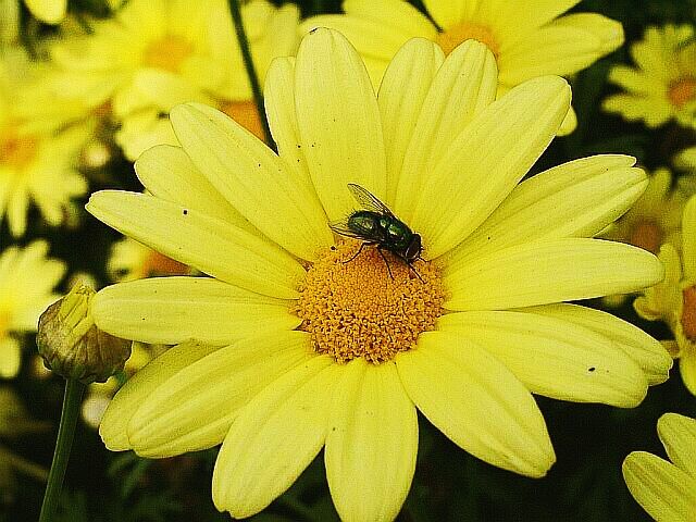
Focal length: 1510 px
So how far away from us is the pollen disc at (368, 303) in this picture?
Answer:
~160 millimetres
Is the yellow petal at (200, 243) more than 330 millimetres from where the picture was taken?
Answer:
no
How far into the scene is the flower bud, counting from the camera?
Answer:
~154 millimetres
